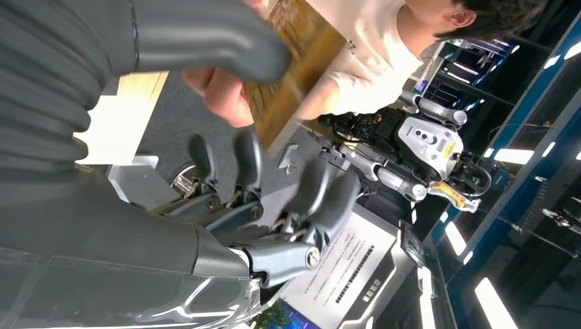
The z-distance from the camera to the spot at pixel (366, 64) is 81 centimetres.
